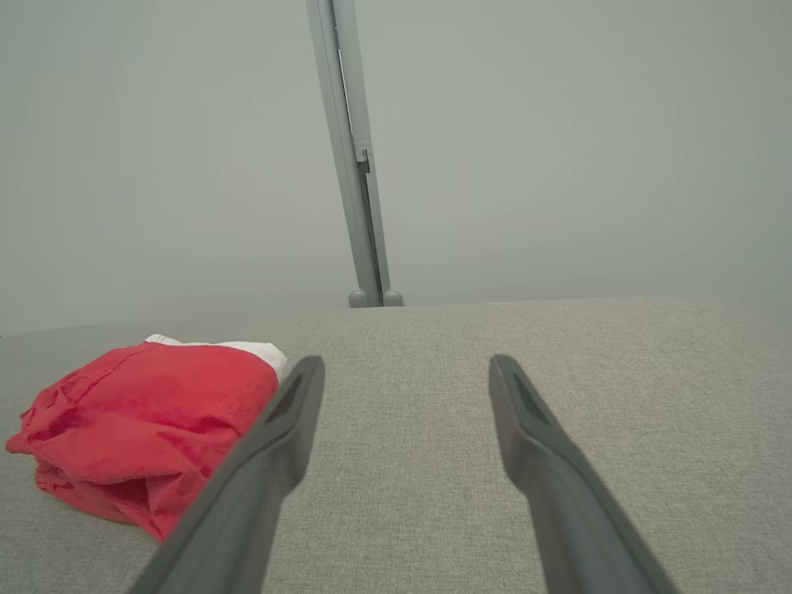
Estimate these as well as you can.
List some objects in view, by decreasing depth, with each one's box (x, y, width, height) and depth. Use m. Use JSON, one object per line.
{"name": "white cloth", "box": [144, 334, 144, 50], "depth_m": 0.341}
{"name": "red cloth", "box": [6, 342, 272, 198], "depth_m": 0.251}

